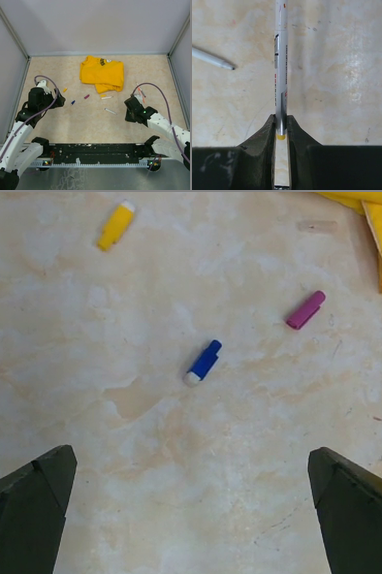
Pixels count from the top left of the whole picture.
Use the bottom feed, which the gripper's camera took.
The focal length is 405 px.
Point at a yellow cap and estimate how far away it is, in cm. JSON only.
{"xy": [116, 225], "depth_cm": 29.3}
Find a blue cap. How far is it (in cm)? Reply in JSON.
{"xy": [203, 361], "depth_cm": 30.5}
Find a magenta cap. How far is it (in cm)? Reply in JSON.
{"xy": [306, 310], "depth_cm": 33.5}
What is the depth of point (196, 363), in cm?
30.4
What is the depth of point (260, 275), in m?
0.336
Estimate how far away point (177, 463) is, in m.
0.307
